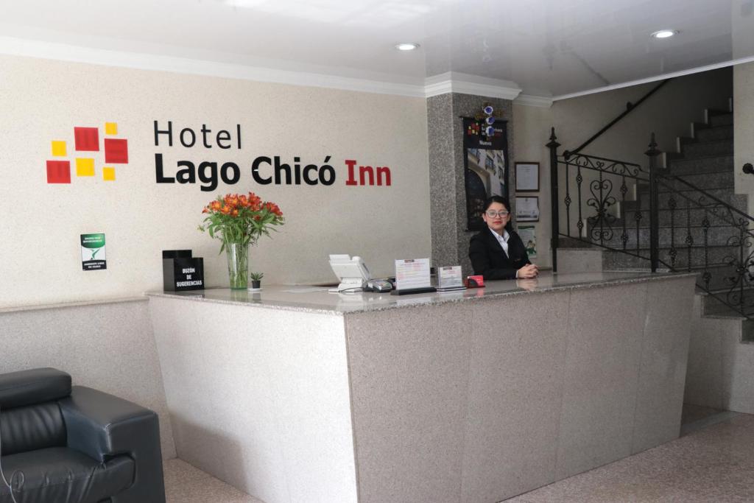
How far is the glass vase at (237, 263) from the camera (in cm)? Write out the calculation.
Edge pixels: (237, 243), (237, 289)
True size ≈ 31.2 cm
Size in the image = 289 - 243 = 46 px
Focal length ≈ 730 px
Distance = focal length · true size / size in the image = 730 · 31.2 / 46 = 495.1 cm
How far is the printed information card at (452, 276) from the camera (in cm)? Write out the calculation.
Edge pixels: (437, 278), (463, 278)
True size ≈ 14.5 cm
Size in the image = 463 - 437 = 26 px
Distance = focal length · true size / size in the image = 730 · 14.5 / 26 = 407.1 cm
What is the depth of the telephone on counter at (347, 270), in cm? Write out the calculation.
Edge pixels: (333, 272), (369, 272)
True size ≈ 21.3 cm
Size in the image = 369 - 333 = 36 px
Distance = focal length · true size / size in the image = 730 · 21.3 / 36 = 431.9 cm
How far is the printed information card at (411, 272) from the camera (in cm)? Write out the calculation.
Edge pixels: (395, 274), (430, 274)
True size ≈ 19.2 cm
Size in the image = 430 - 395 = 35 px
Distance = focal length · true size / size in the image = 730 · 19.2 / 35 = 400.5 cm
